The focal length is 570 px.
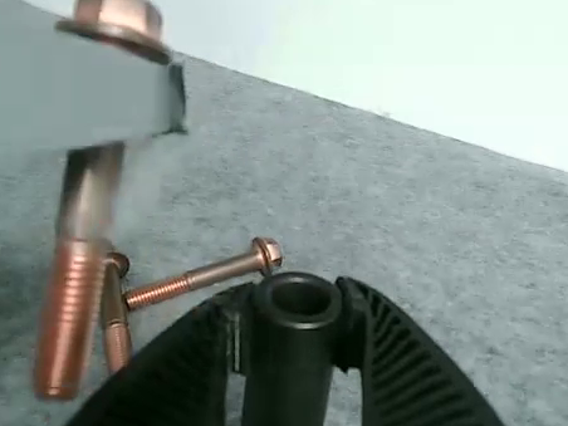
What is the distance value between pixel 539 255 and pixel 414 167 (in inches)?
4.26

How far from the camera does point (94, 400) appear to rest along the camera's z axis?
86 mm

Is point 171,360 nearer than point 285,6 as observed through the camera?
Yes

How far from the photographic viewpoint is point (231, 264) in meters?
0.28

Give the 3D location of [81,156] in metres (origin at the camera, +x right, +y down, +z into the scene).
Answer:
(-0.036, -0.010, 0.103)

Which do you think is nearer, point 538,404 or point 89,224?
point 89,224

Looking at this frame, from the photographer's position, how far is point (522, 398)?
233mm

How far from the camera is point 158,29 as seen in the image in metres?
0.11

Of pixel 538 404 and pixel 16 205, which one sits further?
pixel 16 205

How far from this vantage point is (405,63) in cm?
43.5

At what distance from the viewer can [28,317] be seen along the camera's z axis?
0.833ft

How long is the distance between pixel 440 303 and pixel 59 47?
236 millimetres

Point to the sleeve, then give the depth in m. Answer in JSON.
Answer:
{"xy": [288, 368], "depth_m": 0.115}

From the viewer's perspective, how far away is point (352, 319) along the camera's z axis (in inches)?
4.53

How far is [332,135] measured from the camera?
0.43 metres

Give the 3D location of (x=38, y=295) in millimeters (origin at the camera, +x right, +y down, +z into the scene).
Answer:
(-109, 37, 265)

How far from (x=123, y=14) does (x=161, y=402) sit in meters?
0.07

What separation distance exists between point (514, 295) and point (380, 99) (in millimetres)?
225
